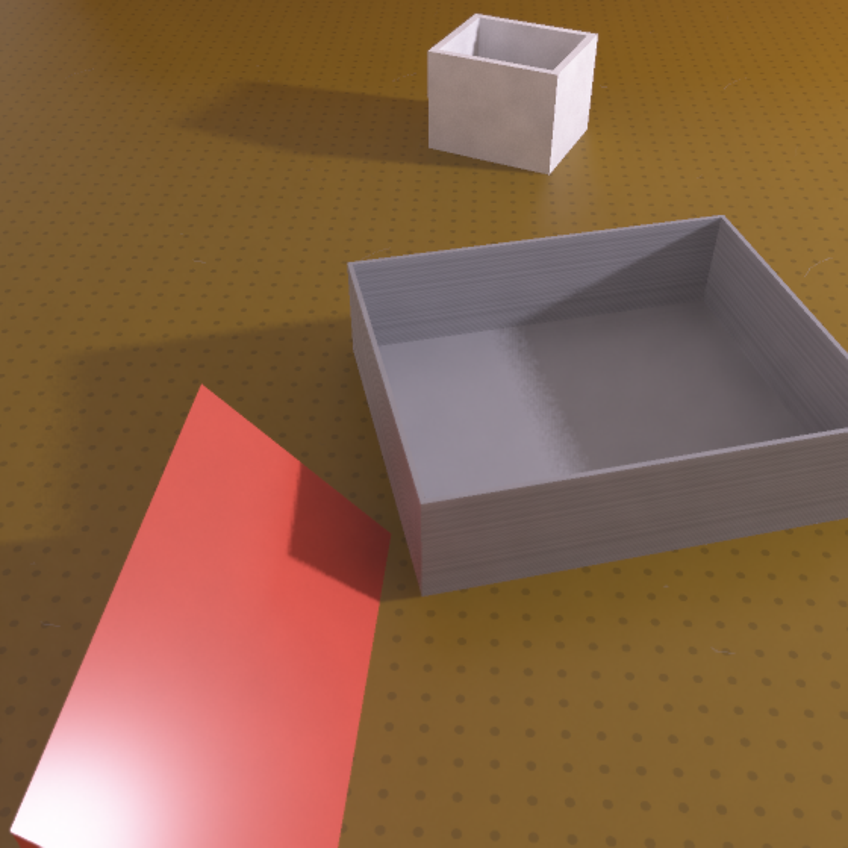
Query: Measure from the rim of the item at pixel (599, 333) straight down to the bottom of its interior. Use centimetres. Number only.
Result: 4.1
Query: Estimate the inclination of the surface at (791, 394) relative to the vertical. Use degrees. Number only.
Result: 0
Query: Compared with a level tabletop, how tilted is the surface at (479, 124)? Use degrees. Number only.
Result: 90
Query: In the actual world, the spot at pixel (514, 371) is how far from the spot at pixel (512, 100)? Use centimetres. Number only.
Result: 18.1
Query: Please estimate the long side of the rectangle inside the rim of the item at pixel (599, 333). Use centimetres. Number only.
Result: 15.3
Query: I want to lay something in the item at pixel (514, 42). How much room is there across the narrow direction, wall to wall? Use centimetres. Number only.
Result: 5.1
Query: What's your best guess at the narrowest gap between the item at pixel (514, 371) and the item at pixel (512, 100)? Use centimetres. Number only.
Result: 12.6
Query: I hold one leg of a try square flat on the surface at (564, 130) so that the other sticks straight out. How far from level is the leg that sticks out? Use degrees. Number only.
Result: 0
